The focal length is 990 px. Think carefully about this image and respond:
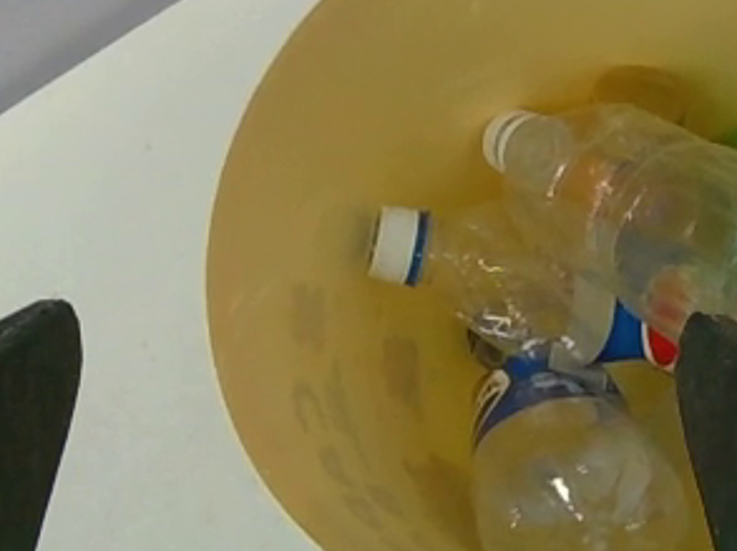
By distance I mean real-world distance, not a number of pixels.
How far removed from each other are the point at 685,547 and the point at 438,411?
173 millimetres

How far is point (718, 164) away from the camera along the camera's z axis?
0.326 m

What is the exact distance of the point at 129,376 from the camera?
0.606 meters

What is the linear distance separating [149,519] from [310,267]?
0.272 meters

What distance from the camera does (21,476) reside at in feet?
0.427

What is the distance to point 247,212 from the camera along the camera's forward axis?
1.073ft

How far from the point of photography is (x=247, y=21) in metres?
0.645

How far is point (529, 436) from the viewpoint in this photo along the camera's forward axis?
332 mm

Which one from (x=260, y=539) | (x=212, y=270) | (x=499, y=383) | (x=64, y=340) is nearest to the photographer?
(x=64, y=340)

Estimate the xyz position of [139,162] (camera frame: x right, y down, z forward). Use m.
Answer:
(-0.149, -0.074, 0.647)

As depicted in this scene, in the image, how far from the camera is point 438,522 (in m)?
0.371

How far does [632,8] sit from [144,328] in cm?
36.9

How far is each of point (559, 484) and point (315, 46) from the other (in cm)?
16.1

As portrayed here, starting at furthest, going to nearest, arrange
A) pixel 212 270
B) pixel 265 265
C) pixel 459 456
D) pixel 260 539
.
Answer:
pixel 260 539
pixel 459 456
pixel 265 265
pixel 212 270

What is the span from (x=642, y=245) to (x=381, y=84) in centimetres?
11.4

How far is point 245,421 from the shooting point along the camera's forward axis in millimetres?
300

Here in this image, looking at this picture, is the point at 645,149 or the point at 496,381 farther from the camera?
the point at 496,381

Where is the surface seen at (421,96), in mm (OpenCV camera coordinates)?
(20, -69, 378)

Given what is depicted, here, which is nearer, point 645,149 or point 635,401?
point 645,149

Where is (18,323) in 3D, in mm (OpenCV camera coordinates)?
(-46, 6, 133)

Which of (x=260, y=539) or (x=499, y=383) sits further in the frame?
(x=260, y=539)

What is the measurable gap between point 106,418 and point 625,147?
0.372 meters

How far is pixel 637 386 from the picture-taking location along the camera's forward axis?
1.347 ft
